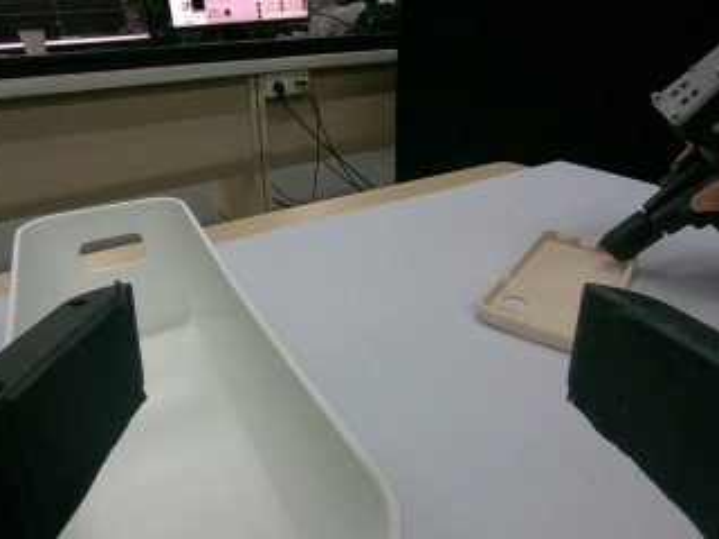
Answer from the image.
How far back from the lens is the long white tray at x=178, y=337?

33.7 cm

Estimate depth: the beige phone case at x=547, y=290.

41.0 cm

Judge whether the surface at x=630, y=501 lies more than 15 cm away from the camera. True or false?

True

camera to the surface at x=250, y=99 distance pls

172.9 cm

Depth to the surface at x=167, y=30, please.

181.3 cm

